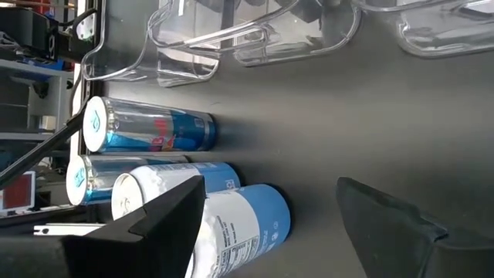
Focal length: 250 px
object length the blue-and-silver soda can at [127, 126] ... 14.1 centimeters
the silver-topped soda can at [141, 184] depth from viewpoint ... 21.4 centimeters
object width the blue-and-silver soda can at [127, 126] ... 4.8 centimeters
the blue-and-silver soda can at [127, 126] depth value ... 23.5 centimeters
